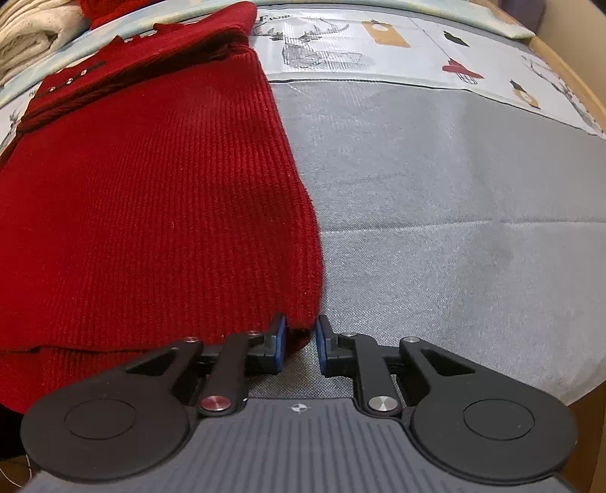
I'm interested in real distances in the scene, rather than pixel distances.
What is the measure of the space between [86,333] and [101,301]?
0.03 meters

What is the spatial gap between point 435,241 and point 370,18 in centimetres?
48.1

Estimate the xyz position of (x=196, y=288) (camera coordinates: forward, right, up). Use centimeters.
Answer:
(16.6, -6.4, -2.1)

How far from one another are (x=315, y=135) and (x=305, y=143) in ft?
0.05

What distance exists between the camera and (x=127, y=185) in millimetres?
208

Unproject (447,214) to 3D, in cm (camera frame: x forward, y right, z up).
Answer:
(20.4, 11.7, 3.2)

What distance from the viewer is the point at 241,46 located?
283 millimetres

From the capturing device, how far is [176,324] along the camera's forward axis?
145 mm

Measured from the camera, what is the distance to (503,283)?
178mm

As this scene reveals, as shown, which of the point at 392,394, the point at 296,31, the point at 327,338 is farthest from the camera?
the point at 296,31

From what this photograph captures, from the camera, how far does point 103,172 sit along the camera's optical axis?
0.22 m

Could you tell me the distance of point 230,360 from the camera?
0.254 feet

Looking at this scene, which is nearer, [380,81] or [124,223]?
[124,223]

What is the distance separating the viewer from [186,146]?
0.22m

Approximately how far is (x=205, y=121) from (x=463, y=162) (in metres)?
0.25

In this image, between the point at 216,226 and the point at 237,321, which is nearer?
the point at 237,321

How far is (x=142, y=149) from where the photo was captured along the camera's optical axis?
0.23 metres
